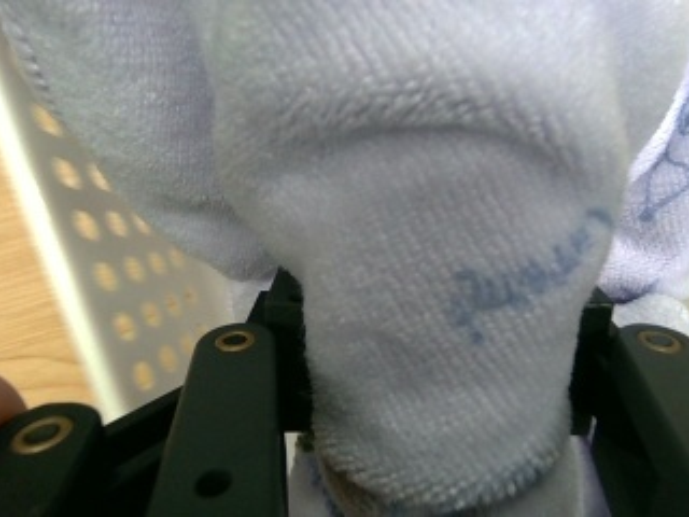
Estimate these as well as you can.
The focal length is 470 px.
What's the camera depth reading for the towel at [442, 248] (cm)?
6.1 cm.

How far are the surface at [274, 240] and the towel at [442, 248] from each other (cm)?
2.6 cm.

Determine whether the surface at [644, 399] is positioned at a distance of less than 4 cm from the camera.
No.

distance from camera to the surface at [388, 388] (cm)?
7.1 cm.

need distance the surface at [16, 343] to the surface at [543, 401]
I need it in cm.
21.9 cm.

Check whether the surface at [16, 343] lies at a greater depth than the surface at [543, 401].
Yes.

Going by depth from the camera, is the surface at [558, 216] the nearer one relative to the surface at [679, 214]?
Yes.

